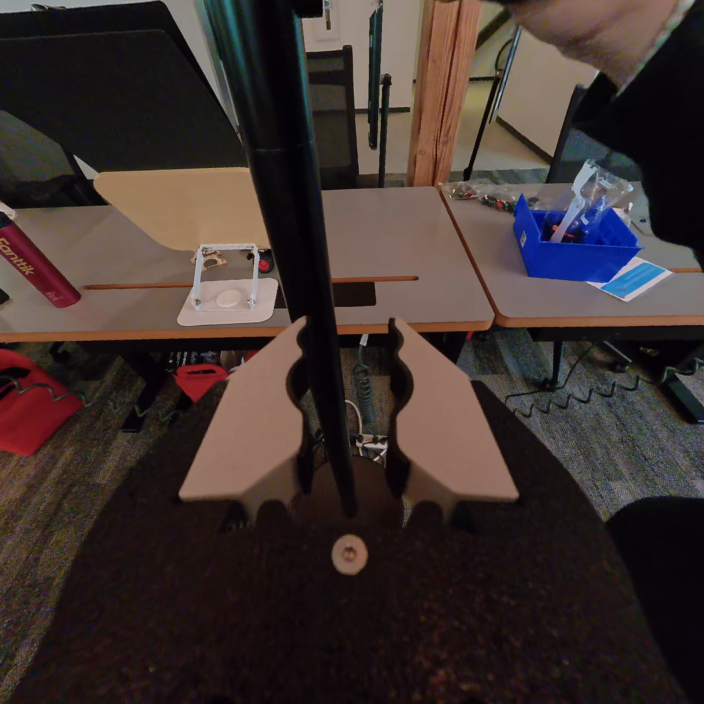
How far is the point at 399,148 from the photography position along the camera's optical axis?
3763mm

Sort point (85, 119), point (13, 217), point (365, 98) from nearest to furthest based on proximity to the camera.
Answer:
point (85, 119), point (13, 217), point (365, 98)

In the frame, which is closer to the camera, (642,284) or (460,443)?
(460,443)

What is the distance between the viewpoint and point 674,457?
1176 millimetres

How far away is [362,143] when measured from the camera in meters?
3.956

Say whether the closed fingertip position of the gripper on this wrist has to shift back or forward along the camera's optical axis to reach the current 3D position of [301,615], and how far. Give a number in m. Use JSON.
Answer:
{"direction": "back", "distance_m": 0.109}

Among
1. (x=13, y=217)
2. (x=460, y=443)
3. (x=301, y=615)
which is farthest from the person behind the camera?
(x=13, y=217)

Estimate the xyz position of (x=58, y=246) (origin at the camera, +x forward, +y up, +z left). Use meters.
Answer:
(0.964, 0.343, 0.959)

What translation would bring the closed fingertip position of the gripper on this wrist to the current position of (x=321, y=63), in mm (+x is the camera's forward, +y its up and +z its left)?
(1051, 1159, 126)

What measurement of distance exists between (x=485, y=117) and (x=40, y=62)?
1722 millimetres

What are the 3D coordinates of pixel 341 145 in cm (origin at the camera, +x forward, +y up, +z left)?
(135.6, 95.0, 4.6)

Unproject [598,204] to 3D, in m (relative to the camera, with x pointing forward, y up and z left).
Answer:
(0.710, 0.355, -0.592)

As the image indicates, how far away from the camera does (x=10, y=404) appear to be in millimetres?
1160

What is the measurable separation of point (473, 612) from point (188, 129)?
1.945 feet

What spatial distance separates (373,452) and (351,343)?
0.610 metres

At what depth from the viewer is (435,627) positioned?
0.139 feet

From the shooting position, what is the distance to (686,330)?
75.4 centimetres

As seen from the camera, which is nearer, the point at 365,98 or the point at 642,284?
the point at 642,284

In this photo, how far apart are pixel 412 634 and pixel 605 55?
11.61 inches

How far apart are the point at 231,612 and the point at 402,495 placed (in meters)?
0.045

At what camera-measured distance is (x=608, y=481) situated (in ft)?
3.686

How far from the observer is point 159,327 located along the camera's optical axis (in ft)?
2.278

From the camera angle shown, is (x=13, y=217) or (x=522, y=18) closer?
(x=522, y=18)

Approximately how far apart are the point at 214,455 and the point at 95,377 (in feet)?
6.389

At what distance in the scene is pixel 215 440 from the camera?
0.245 feet

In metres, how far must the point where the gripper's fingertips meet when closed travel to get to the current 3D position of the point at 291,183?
0.127

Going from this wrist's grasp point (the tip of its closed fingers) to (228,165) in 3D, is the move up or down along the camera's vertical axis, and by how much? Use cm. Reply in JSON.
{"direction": "up", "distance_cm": 31.0}
